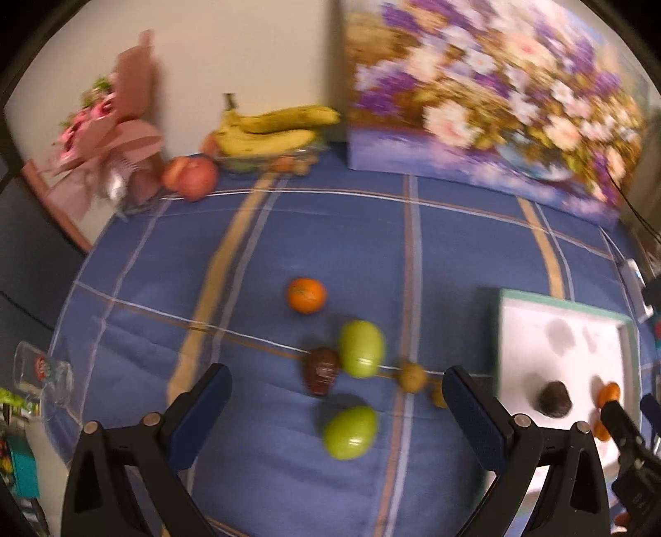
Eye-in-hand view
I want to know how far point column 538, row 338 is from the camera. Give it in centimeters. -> 21.7
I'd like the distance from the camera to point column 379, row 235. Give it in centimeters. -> 29.8
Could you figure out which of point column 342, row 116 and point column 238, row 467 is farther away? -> point column 342, row 116
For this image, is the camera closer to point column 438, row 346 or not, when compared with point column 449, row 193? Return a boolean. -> true
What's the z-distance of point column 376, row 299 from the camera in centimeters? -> 26.0
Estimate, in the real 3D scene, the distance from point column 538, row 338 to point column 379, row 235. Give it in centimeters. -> 23.1
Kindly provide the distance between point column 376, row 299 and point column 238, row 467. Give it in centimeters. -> 22.1
